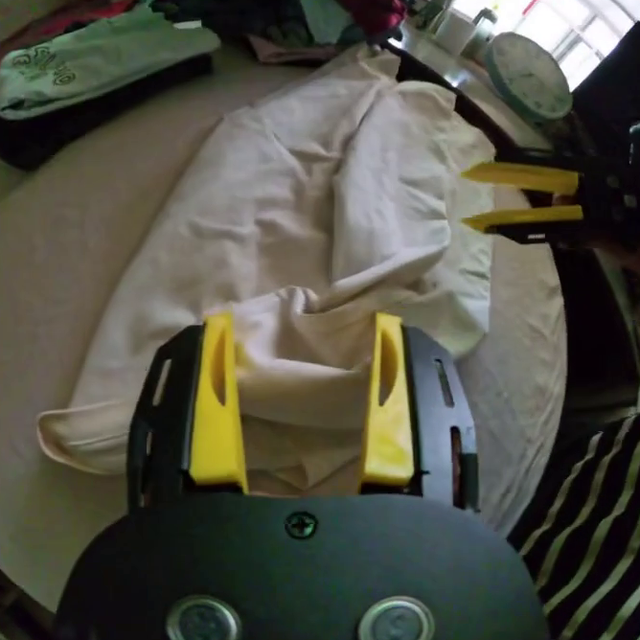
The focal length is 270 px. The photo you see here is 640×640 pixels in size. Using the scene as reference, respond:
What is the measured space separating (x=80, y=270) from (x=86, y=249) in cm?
2.1

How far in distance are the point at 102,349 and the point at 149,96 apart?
349mm

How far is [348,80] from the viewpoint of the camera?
346 millimetres

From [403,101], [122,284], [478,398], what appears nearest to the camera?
[122,284]

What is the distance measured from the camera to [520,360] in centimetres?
27.4

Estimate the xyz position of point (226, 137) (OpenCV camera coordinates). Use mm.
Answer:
(-100, -199, 243)

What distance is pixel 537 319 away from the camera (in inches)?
11.87

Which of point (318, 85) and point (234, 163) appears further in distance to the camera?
point (318, 85)

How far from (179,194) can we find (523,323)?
0.415 meters

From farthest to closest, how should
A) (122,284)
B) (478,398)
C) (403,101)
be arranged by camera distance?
(403,101) → (478,398) → (122,284)

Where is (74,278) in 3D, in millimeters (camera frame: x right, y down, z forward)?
(-204, -34, 164)

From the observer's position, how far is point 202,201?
0.211m

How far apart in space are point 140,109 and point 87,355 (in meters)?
0.317

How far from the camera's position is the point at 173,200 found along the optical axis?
0.207 m

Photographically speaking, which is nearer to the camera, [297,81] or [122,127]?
[122,127]

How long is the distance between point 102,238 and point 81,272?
3.6cm

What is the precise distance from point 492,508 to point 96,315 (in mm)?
425

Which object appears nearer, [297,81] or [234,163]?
[234,163]

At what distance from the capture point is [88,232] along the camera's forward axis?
0.178m

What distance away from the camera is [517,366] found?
10.64 inches

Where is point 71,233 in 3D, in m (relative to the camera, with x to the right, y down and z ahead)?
(-0.226, -0.079, 0.172)

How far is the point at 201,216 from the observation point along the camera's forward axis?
209 mm

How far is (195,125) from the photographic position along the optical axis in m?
0.243
